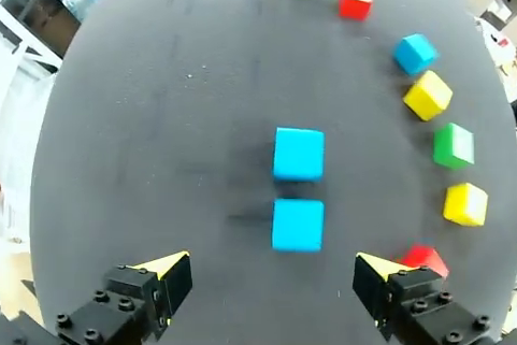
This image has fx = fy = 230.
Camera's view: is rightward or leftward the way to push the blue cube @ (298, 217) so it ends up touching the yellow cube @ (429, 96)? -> Rightward.
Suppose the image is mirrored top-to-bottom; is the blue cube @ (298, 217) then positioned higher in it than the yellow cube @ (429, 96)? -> Yes.
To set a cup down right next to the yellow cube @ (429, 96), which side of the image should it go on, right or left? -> Right.
